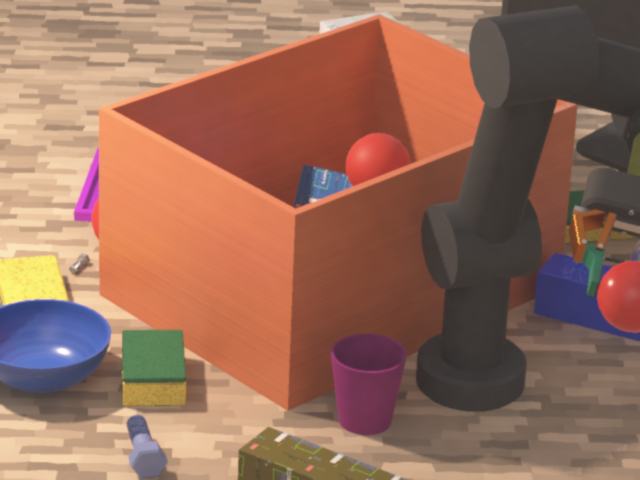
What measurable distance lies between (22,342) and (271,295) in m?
0.282

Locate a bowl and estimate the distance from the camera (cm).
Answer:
(50, 344), 261.3 cm

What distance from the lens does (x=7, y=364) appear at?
249.9 cm

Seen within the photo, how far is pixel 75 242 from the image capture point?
9.286ft

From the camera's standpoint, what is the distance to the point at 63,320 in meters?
2.616

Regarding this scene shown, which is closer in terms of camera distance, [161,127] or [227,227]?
[227,227]

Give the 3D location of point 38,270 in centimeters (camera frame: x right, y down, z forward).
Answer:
(-29.9, 3.2, 271.6)

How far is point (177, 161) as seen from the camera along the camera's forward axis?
2551 mm

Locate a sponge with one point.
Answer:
[153,368]

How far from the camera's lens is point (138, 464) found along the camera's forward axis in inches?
94.97

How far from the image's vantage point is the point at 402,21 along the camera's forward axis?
340.8cm

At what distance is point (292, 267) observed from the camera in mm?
2462

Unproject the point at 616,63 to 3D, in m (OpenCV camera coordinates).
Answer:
(0.273, -0.162, 2.351)

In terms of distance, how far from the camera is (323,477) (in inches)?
93.19

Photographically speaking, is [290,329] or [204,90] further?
[204,90]

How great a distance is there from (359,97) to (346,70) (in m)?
0.046

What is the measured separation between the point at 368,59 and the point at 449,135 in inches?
5.17

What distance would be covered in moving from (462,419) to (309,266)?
22.3 centimetres

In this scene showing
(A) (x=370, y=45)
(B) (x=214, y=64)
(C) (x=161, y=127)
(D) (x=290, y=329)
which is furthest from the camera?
(B) (x=214, y=64)
